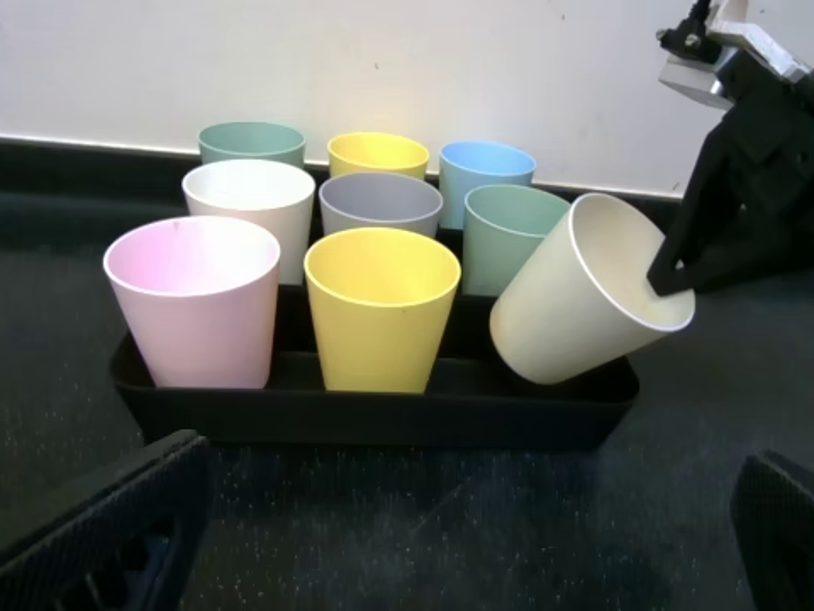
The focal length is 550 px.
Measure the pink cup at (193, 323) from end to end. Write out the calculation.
Physical size ≈ 8.8 cm
Endpoints: (193, 216), (193, 387)
Apparent size = 387 - 216 = 171 px
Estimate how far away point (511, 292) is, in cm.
29.0
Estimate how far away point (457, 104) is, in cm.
46.8
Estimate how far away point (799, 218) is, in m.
0.195
